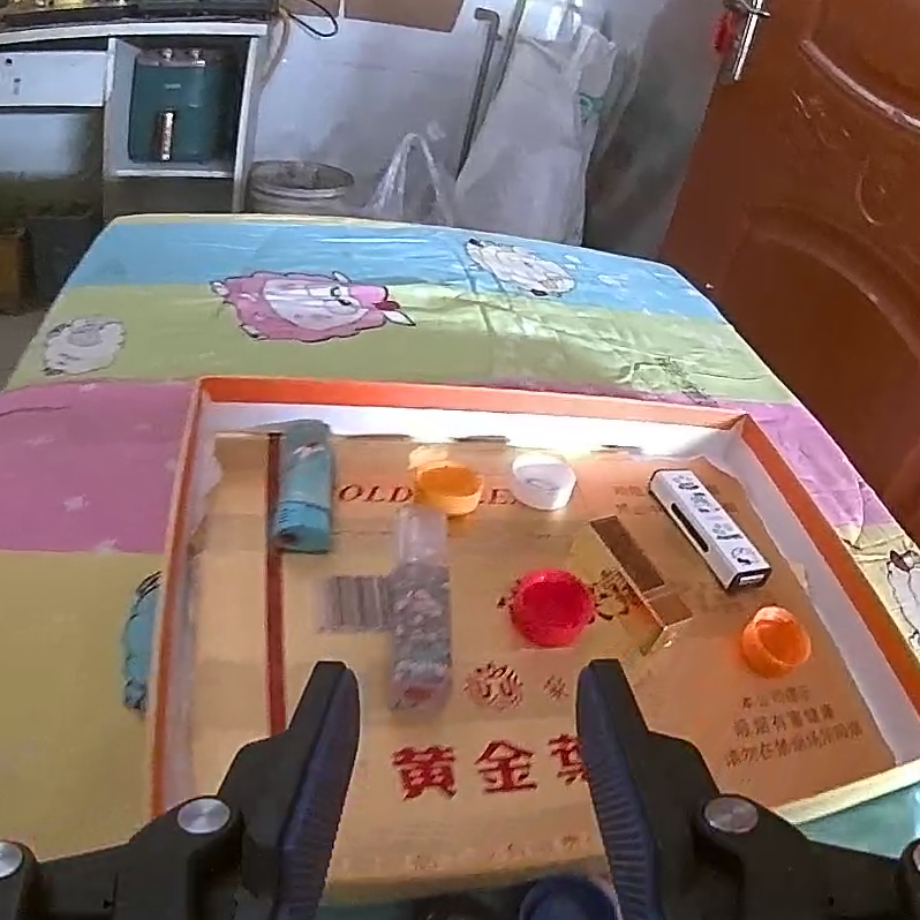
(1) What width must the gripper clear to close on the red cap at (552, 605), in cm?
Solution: Around 3.2 cm, I'd say.
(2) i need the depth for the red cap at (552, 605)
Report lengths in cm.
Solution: 27.1 cm from the camera.
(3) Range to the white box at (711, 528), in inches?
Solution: Close to 12.8 in.
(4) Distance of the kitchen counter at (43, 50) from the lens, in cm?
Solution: It's roughly 110.0 cm from the lens.
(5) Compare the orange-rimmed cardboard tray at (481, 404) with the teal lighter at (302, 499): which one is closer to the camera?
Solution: It looks like the teal lighter is nearer.
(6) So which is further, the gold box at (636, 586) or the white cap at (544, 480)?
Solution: The white cap is further.
